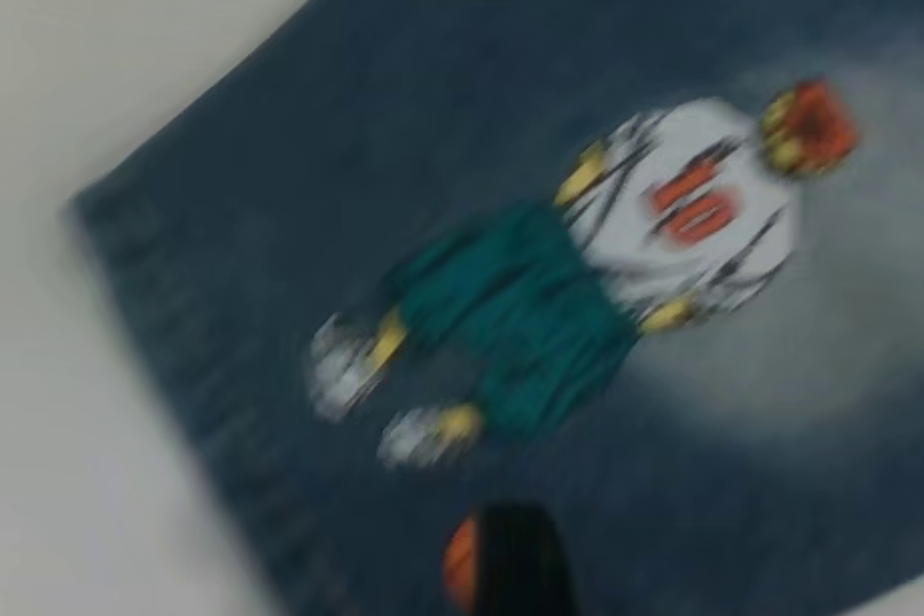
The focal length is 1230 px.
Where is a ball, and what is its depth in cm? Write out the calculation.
Location: (459, 562)
Edges: (460, 524), (460, 606)
Size in pixels = 606 - 524 = 82 px
Physical size ≈ 2.1 cm
Depth = focal length * physical size / size in pixels = 1230 * 2.1 / 82 = 31.5 cm
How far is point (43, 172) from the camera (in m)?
0.371
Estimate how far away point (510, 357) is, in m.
0.330
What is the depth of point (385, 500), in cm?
32.9
